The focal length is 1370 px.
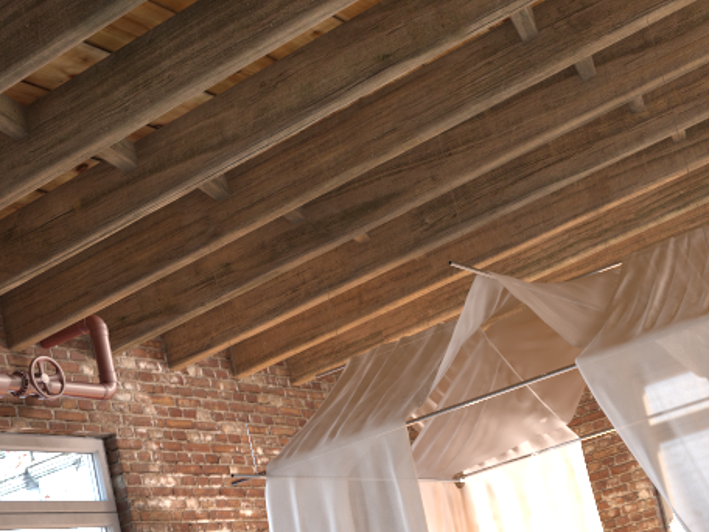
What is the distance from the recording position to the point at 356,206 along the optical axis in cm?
667

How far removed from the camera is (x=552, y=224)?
7382mm

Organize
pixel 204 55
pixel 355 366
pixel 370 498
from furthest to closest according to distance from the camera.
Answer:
pixel 355 366, pixel 370 498, pixel 204 55

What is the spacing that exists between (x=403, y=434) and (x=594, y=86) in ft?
5.72

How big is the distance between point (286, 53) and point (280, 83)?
114 mm

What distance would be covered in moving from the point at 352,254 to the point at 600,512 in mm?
2802

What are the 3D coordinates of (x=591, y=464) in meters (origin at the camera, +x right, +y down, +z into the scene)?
(1.58, 1.31, 8.98)

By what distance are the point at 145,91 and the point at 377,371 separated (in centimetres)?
203

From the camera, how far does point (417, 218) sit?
7169 millimetres

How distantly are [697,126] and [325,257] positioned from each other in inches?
81.0

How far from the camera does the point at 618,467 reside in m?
8.87

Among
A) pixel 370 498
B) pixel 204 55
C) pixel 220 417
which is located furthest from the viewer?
pixel 220 417

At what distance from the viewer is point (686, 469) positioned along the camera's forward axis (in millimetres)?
5091

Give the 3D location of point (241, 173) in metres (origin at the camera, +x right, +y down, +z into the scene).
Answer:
(-0.50, -0.40, 6.32)

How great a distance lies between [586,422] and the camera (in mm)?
9044

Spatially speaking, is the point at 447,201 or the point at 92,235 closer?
the point at 92,235

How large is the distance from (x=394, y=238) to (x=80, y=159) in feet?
7.54

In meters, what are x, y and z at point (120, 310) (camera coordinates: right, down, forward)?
(-1.22, 0.24, 7.40)

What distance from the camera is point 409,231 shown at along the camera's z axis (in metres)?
7.18

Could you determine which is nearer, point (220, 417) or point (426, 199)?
point (426, 199)

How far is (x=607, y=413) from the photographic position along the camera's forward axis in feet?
17.2

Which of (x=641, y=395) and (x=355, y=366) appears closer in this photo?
(x=641, y=395)

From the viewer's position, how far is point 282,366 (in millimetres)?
8887
